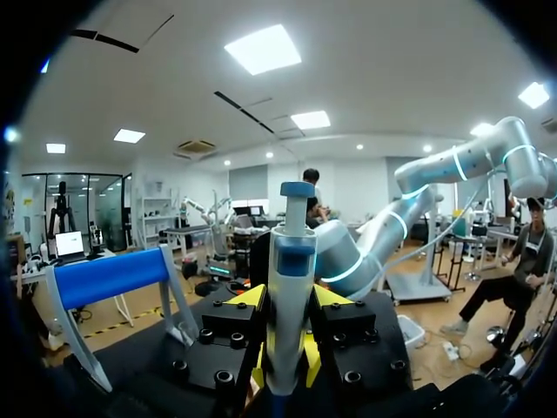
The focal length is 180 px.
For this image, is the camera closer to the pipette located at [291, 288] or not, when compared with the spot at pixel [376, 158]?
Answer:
yep
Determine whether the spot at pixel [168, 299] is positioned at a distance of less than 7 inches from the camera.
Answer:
nope
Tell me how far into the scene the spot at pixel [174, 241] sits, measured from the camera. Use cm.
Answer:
approximately 417.0 centimetres
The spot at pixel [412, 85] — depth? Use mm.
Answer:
approximately 1490 millimetres
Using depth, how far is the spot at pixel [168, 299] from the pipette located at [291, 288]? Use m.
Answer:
approximately 0.439 metres
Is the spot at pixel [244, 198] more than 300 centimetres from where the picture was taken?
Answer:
yep
